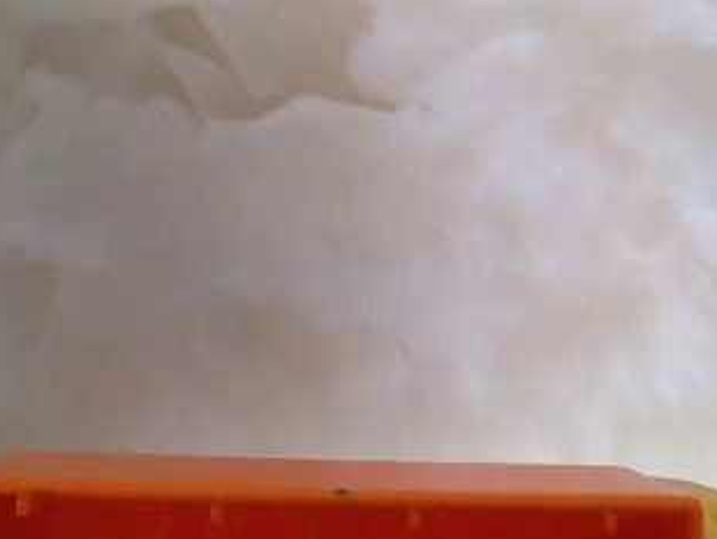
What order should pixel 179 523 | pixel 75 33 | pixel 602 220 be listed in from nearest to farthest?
1. pixel 179 523
2. pixel 75 33
3. pixel 602 220

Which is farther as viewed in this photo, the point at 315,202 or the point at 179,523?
the point at 315,202

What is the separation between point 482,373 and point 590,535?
0.084m

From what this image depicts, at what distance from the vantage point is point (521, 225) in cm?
16.7

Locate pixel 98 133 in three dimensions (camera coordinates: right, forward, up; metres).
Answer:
(-0.042, 0.144, 0.022)

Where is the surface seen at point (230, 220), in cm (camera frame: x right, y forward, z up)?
(-2.1, 15.0, 0.8)

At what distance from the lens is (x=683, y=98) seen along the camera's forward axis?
0.591ft

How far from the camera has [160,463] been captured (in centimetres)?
9.1

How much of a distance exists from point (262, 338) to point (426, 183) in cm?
4.0

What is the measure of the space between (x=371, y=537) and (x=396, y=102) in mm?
98

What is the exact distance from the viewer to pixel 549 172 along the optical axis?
17.0 centimetres

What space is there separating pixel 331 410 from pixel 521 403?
35 mm

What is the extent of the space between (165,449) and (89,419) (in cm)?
1.3

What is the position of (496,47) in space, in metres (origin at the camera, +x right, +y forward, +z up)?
(0.025, 0.168, 0.041)

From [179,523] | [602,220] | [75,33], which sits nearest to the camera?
[179,523]

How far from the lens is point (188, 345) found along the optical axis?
0.483 feet

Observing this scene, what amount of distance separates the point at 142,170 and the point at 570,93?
8.1cm

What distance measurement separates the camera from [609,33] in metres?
0.176

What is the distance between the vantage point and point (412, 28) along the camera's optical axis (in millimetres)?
163

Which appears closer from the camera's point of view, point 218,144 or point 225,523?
point 225,523

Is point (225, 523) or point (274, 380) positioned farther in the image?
point (274, 380)

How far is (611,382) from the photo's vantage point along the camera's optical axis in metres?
0.172

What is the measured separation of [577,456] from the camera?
169 millimetres
